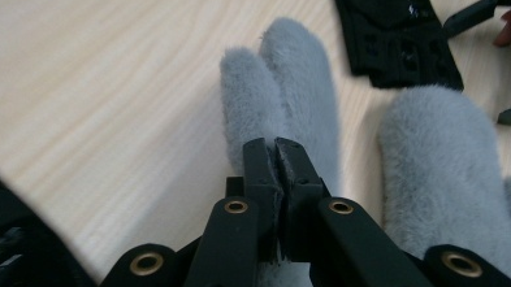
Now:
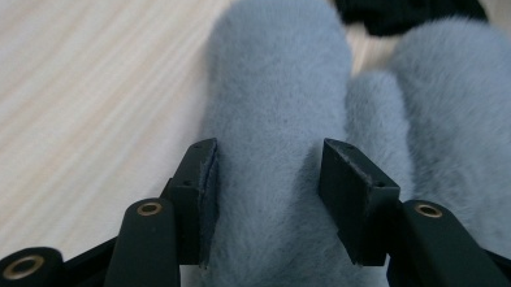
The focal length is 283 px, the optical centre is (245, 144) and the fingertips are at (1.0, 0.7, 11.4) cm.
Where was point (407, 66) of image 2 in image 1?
[400, 118]
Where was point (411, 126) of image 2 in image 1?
[399, 162]
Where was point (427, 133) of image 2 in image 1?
[410, 169]
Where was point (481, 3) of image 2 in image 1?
[459, 71]
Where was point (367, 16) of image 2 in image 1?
[372, 72]
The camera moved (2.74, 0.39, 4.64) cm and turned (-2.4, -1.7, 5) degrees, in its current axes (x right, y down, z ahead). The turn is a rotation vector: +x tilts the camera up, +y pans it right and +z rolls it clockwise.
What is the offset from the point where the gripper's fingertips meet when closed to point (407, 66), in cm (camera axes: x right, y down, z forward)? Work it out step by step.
Same point in image 1: (400, 118)
Lens distortion: small
Corrected for the turn = (400, 118) rotated by (2.4, 1.7, -5) degrees = (409, 91)
Shift in y = 91 - 66 = 25 px
Pixels from centre = 91 - 144 = -53 px
Depth = (focal length × move down - pixels from centre × move ahead) / shift = (283 × 0.39 - (-53) × 4.64) / 25 = (110.37 - (-245.92)) / 25 = 356.29 / 25 = 14.3 cm
Right of the camera = (x - centre x) × depth / focal length = (407 - 245) × 14.3 / 283 = 8.2 cm
Down from the camera = (y - centre y) × depth / focal length = (66 - 144) × 14.3 / 283 = -3.9 cm
From the fingertips = (right, down, depth) - fingertips = (8.2, -3.9, 14.3) - (1.0, 0.7, 11.4) = (7.2, -4.6, 2.9) cm
Between the fingers? no
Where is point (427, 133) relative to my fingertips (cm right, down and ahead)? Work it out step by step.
Same point in image 1: (410, 169)
Lens distortion: small
Corrected for the turn = (410, 169) rotated by (2.4, 1.7, -5) degrees = (422, 142)
Shift in y = 142 - 133 = 9 px, too small to triangulate
Depth by eye ≈ 12.1 cm
Right of the camera = (x - centre x) × depth / focal length = (427 - 245) × 12.1 / 283 = 7.8 cm
Down from the camera = (y - centre y) × depth / focal length = (133 - 144) × 12.1 / 283 = -0.5 cm
From the fingertips = (right, down, depth) - fingertips = (7.8, -0.5, 12.1) - (1.0, 0.7, 11.4) = (6.8, -1.2, 0.7) cm
Between the fingers? no
